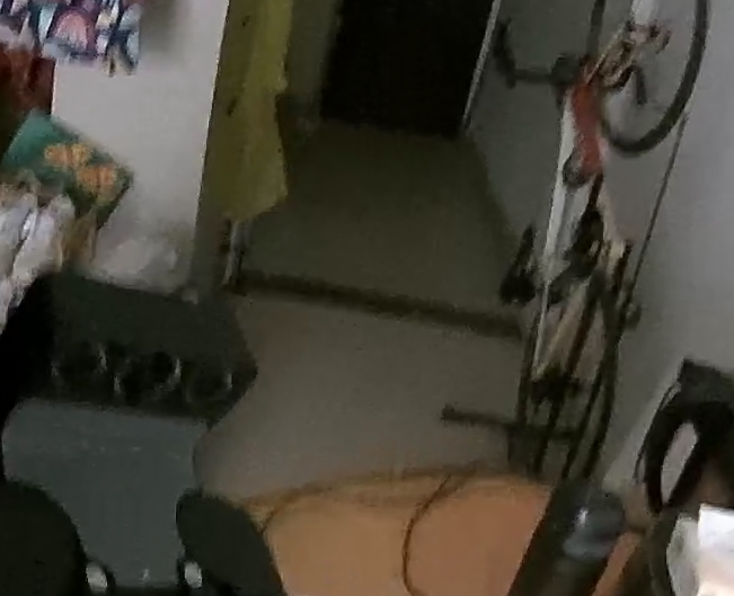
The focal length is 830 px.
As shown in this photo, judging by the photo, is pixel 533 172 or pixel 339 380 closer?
pixel 339 380

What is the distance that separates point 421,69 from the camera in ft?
15.359

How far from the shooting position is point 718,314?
1.799 metres

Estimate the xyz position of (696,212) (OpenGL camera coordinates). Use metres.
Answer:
(0.812, 0.239, -1.990)

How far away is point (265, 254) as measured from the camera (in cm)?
322.6

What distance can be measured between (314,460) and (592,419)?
0.745m

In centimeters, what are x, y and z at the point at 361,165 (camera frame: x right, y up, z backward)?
(-3.0, 69.4, -433.5)

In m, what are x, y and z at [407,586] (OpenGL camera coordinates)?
(0.043, -0.307, -0.861)

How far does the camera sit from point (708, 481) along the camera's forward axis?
2.888ft

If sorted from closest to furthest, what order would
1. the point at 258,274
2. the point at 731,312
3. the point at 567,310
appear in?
the point at 731,312 → the point at 567,310 → the point at 258,274

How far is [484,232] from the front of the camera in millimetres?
3842

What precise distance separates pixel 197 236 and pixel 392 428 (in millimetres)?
793

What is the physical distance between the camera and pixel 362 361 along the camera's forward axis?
8.979ft

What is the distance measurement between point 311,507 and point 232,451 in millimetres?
1282

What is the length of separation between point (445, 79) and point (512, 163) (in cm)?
109.5

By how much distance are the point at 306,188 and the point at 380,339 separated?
1.241 metres

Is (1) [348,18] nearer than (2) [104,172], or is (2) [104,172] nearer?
(2) [104,172]

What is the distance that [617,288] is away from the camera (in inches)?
77.78

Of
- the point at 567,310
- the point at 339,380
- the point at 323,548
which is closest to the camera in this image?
the point at 323,548

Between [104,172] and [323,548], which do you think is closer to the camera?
[323,548]

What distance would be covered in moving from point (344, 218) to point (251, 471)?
69.80 inches

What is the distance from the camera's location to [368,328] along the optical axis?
2936 millimetres

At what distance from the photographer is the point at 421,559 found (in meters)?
0.904
